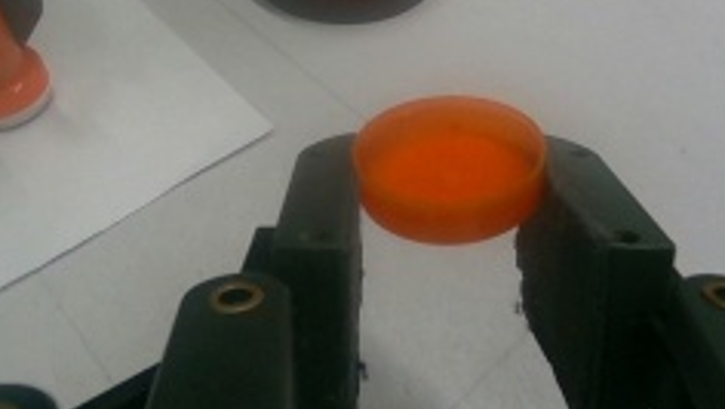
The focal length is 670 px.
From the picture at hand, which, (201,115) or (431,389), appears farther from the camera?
(201,115)

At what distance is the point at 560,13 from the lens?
8.74 inches

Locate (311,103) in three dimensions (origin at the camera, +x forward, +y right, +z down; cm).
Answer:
(19.5, -1.5, -3.0)

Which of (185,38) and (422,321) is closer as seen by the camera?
(422,321)

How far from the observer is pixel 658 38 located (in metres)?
0.215

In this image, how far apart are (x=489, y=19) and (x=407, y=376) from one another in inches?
4.99

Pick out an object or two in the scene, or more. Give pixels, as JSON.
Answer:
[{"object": "orange round cap", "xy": [450, 167]}]

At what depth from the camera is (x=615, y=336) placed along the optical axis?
74mm

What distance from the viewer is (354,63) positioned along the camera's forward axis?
0.674ft

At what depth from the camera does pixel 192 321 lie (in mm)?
67

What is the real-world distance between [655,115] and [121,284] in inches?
6.08

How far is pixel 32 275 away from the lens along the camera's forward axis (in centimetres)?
16.0

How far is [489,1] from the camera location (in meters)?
0.225

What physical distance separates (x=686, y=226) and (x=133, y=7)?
0.182m

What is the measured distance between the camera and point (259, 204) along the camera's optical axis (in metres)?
0.173

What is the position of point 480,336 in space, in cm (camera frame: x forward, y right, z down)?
(15.2, 2.7, 2.9)

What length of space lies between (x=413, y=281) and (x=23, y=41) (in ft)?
0.403

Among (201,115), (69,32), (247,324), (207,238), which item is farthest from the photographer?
(69,32)
